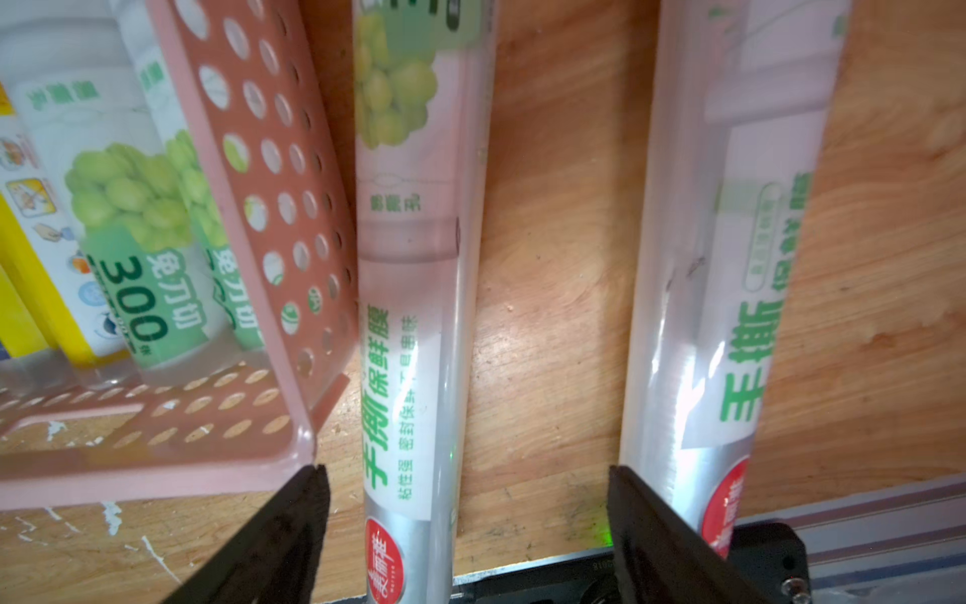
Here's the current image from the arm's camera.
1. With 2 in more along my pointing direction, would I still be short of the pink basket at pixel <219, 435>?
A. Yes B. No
B
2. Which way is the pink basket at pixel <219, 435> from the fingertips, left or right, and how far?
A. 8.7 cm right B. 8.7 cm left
B
